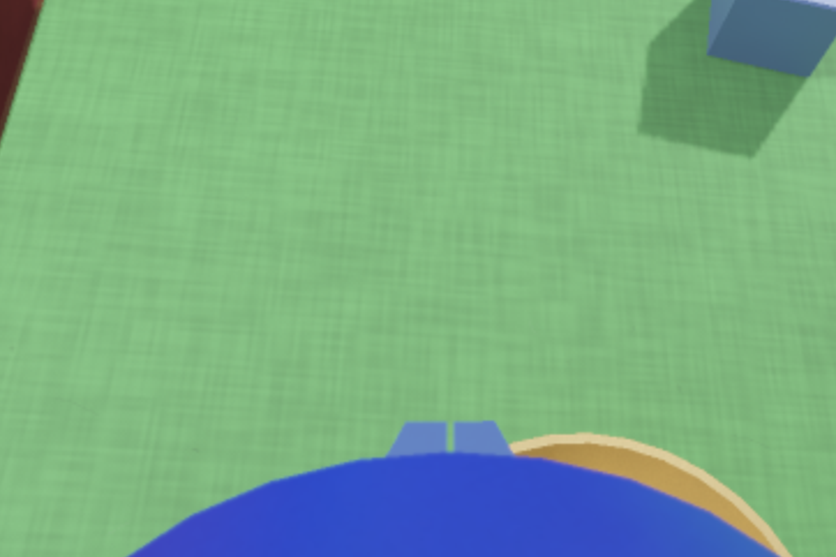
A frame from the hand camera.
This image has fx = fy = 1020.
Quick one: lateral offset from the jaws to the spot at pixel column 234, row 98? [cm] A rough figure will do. 9 left
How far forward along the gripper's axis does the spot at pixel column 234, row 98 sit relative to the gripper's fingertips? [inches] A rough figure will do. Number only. 11
